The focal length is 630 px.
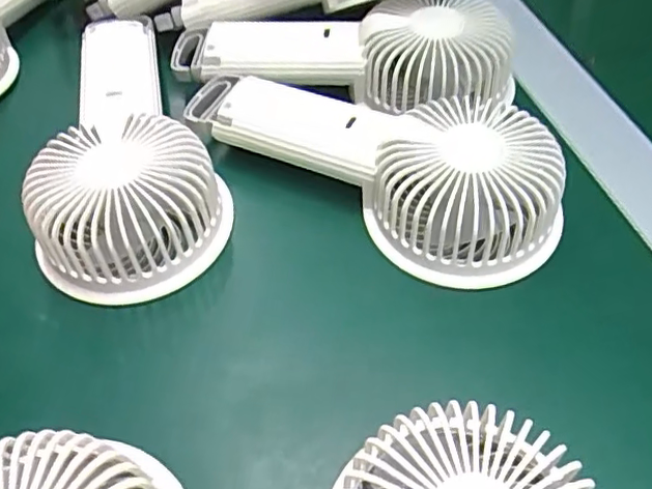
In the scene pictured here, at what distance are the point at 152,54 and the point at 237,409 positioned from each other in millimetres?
182

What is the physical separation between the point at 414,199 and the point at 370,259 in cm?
3.3

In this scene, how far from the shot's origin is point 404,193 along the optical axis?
27.0 centimetres

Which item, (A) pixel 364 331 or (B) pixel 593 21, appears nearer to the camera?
(A) pixel 364 331

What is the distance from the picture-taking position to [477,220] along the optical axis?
0.262 metres

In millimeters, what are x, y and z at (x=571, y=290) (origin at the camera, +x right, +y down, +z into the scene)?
(104, 20, 267)

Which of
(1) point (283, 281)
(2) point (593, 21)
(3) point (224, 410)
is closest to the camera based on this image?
(3) point (224, 410)

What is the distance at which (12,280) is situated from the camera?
27.4 centimetres

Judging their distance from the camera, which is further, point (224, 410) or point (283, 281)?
point (283, 281)

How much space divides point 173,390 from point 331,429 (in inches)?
2.57

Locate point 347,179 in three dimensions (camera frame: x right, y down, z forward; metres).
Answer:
(0.010, -0.030, 0.289)

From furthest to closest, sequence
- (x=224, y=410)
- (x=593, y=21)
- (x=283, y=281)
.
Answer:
(x=593, y=21) → (x=283, y=281) → (x=224, y=410)

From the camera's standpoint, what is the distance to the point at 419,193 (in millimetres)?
264

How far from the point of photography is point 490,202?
0.260 meters

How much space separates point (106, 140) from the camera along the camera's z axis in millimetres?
270

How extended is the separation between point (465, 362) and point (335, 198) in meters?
0.095

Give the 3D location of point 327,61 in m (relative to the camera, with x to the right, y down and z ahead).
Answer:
(0.001, -0.094, 0.323)

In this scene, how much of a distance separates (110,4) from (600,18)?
102.6cm

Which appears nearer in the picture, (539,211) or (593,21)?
(539,211)

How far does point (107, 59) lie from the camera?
0.312m

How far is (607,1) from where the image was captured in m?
1.100

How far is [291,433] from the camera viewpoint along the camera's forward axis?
243mm

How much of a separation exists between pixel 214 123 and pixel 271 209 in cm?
4.9
